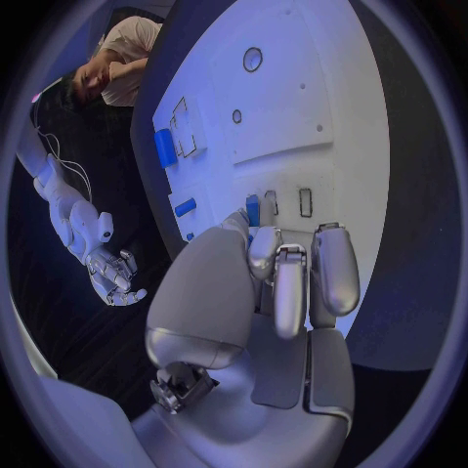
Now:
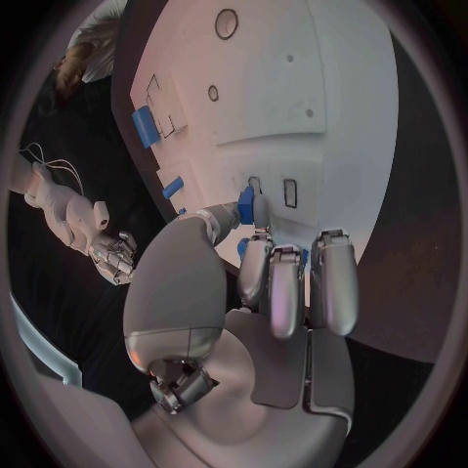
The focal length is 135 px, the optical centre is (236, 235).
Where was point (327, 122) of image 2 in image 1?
[333, 135]
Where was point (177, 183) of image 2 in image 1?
[189, 203]
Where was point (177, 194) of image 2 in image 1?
[187, 217]
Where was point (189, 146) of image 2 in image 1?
[206, 167]
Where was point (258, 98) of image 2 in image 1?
[277, 118]
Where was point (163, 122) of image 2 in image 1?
[185, 142]
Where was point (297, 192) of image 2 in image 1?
[312, 201]
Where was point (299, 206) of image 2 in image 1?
[314, 215]
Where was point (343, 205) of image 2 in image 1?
[353, 208]
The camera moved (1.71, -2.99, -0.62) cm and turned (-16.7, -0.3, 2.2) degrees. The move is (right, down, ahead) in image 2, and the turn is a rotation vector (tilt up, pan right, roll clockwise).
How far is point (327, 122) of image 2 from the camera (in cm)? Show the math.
Match in image 1: (333, 135)
Lens distortion: too large to triangulate
Estimated depth ≈ 6.4 cm
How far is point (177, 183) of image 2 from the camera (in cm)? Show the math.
Match in image 1: (189, 203)
Lens distortion: too large to triangulate
Estimated depth ≈ 19.6 cm
